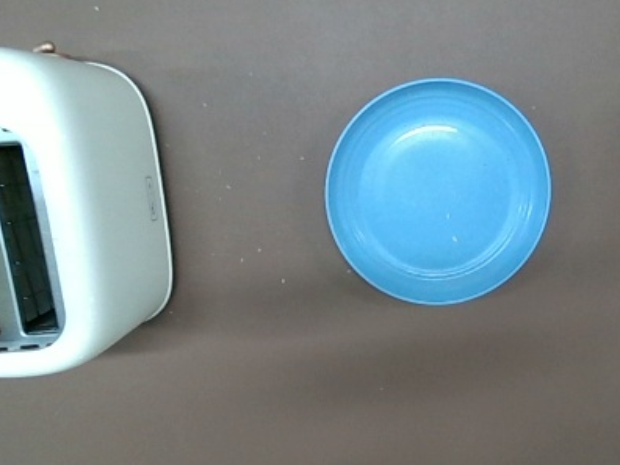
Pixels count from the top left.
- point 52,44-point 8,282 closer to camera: Point 8,282.
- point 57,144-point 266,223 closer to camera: Point 57,144.
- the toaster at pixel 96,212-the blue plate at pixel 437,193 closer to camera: The toaster.
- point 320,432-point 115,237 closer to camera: Point 115,237.
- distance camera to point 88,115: 44.5 centimeters.
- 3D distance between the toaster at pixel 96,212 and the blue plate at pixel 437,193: 28.2 centimeters.
